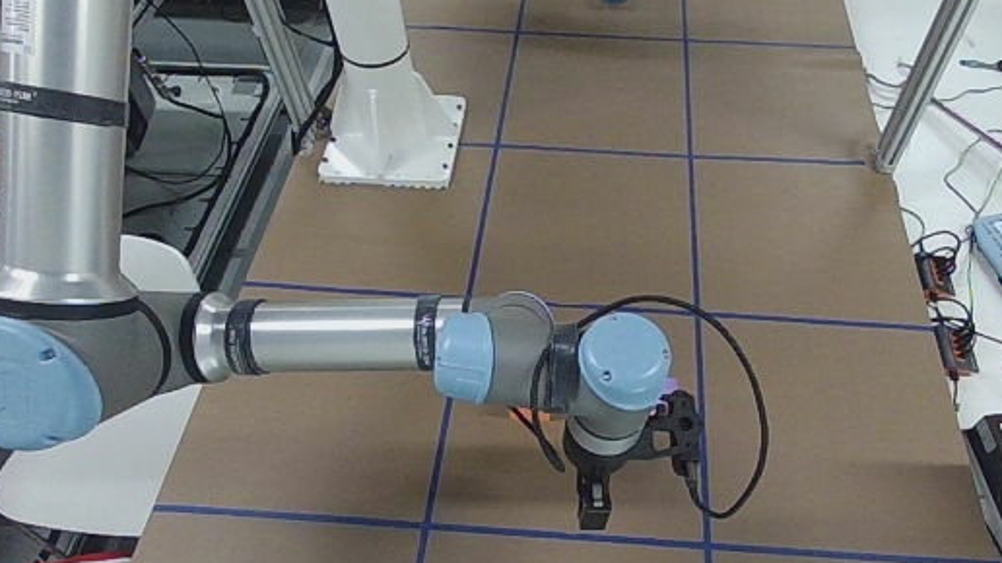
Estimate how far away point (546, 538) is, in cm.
100.9
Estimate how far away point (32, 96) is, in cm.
53.9
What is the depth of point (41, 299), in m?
0.560
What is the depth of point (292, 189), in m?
1.400
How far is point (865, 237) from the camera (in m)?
1.338
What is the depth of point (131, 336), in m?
0.628
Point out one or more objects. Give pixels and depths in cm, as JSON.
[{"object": "aluminium frame post", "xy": [962, 22], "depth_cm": 115.0}]
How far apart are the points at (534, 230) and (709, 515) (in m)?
0.610
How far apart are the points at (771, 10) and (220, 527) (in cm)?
164.8
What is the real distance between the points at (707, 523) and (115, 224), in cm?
80.8
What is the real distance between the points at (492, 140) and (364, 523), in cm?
82.7
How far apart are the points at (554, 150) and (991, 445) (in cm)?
95.4
